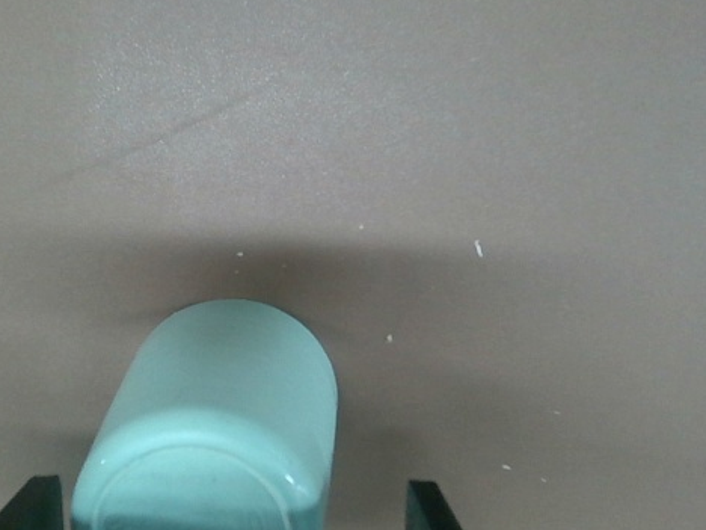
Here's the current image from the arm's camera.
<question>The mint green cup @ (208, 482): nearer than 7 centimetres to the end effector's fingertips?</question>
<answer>yes</answer>
